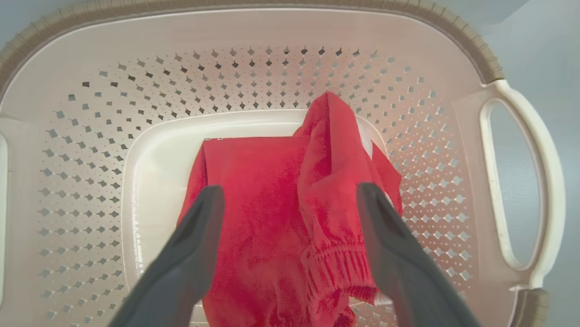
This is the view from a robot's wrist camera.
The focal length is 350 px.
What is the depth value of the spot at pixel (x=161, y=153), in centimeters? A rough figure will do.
Approx. 29 cm.

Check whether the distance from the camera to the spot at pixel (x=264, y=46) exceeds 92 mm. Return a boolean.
True

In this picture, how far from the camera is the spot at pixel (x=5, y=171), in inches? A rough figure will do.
Approx. 7 in.

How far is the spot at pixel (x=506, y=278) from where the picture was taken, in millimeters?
Approx. 166 mm.

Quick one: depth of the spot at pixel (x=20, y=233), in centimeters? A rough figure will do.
Approx. 20 cm.

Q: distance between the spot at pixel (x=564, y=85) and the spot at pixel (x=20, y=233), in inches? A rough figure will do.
Approx. 18 in.

